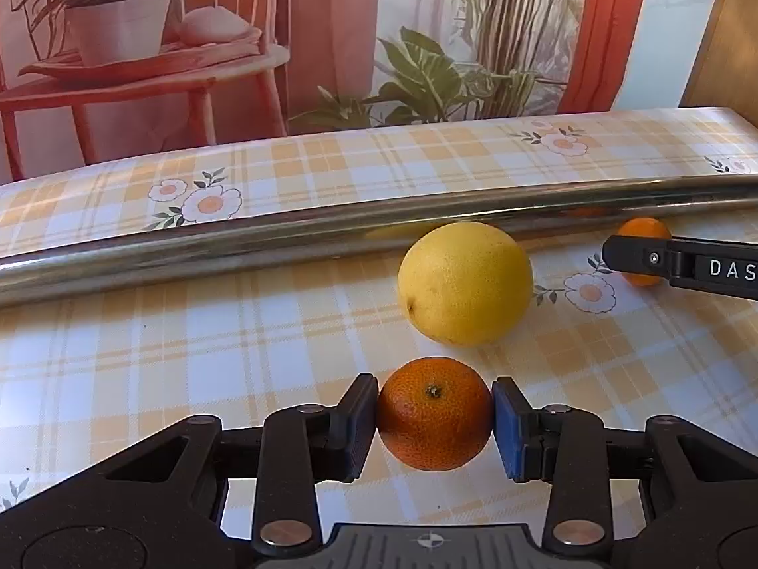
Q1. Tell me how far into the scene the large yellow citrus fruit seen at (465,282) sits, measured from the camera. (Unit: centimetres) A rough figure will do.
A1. 20 cm

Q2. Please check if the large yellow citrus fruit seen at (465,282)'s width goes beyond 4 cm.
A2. Yes

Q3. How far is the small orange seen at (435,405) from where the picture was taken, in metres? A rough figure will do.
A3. 0.13 m

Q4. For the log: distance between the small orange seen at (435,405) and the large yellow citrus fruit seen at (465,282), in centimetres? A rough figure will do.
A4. 8 cm

